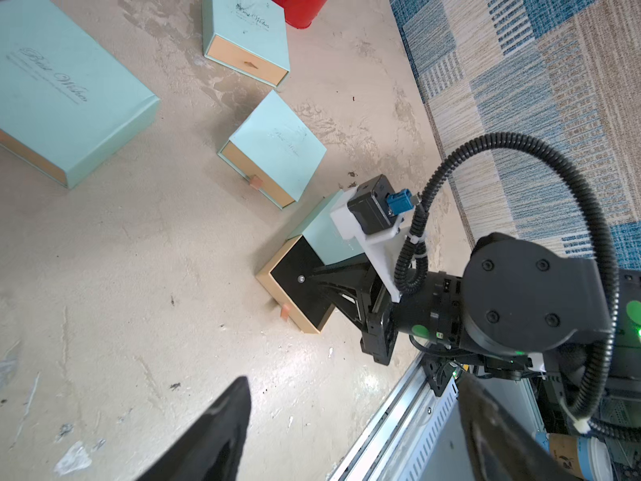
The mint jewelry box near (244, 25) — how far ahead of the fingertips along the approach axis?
~30.7 cm
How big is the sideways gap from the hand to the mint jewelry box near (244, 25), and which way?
12.5 cm left
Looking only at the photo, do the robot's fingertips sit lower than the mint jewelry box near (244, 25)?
yes
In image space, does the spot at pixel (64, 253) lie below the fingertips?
no
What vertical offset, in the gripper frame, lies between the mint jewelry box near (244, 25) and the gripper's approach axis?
14.6 cm up
